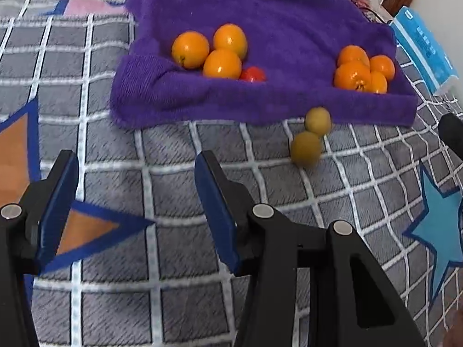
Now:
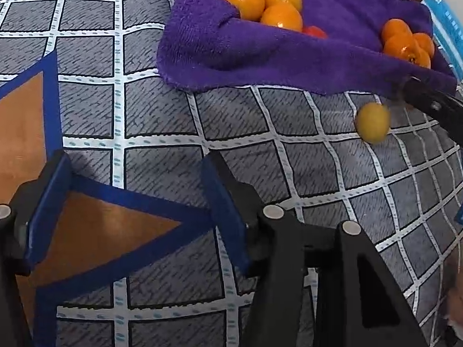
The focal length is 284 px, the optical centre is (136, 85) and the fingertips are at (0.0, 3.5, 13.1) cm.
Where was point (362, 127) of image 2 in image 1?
[295, 153]
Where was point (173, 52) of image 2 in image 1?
[118, 102]
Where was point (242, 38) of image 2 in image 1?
[173, 90]
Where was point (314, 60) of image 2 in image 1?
[245, 101]
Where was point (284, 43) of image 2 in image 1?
[213, 90]
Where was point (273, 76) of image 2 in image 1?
[211, 113]
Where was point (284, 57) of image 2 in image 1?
[216, 99]
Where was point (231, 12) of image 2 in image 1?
[166, 68]
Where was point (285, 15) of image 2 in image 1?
[225, 61]
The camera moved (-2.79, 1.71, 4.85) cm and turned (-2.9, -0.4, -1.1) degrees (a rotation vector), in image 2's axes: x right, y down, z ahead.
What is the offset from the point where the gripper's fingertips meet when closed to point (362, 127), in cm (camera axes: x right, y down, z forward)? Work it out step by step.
In image 1: (295, 153)
Lens distortion: too large to triangulate
Depth ≈ 14.0 cm
Right of the camera ≈ 14.7 cm
Down from the camera ≈ 2.7 cm
From the fingertips = (right, down, depth) - fingertips = (14.7, 2.7, 14.0) - (0.0, 3.5, 13.1) = (14.7, -0.8, 0.9) cm
Would the fingertips close on that exact spot? no
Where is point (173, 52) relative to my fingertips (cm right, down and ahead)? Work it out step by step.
In image 1: (118, 102)
Lens distortion: small
With the camera's turn undone = (118, 102) rotated by (2.9, 0.4, 1.1) degrees = (120, 87)
Shift in x = 120 - 173 = -53 px
Pixels from centre = 120 - 136 = -16 px
Depth = (focal length · move right - pixels from centre · move ahead) / shift = (284 · (-2.79) - (-16) · 4.85) / (-53) = (-792.36 - (-77.6)) / (-53) = -714.76 / (-53) = 13.5 cm
Right of the camera = (x - centre x) · depth / focal length = (173 - 136) · 13.5 / 284 = 1.8 cm
Down from the camera = (y - centre y) · depth / focal length = (52 - 85) · 13.5 / 284 = -1.6 cm
From the fingertips = (right, down, depth) - fingertips = (1.8, -1.6, 13.5) - (0.0, 3.5, 13.1) = (1.8, -5.1, 0.4) cm
Would the fingertips close on that exact spot? no
